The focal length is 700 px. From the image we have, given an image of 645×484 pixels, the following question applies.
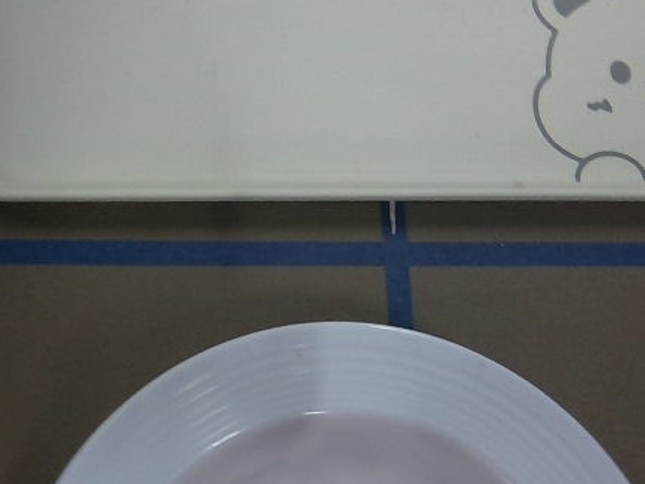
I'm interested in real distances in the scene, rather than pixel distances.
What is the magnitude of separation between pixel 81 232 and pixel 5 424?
0.254 ft

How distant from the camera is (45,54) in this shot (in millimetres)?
286

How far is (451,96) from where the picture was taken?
0.993ft

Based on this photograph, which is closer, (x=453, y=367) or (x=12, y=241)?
(x=453, y=367)

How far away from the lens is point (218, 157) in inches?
11.11

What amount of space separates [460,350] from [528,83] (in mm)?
133

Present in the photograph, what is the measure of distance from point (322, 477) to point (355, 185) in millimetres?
113

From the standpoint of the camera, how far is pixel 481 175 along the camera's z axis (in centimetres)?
29.4

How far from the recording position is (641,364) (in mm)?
284

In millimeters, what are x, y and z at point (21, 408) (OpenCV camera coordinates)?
(-111, 61, 250)

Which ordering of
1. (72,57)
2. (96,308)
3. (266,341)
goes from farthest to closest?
(72,57) > (96,308) > (266,341)

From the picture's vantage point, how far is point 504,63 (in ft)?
1.018

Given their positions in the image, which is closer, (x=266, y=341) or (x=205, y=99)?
(x=266, y=341)

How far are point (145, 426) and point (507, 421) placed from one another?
0.392 feet

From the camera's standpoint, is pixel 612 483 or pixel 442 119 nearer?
pixel 612 483

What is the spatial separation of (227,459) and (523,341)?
0.126 m

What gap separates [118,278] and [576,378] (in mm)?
182

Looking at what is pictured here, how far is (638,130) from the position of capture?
0.309m

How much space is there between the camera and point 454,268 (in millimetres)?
285

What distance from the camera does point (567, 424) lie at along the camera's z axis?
238 mm

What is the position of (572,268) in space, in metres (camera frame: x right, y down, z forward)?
(0.100, 0.011, 0.291)

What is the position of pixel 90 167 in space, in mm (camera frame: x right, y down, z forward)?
(-93, -30, 274)

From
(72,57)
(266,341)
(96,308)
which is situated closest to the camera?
(266,341)
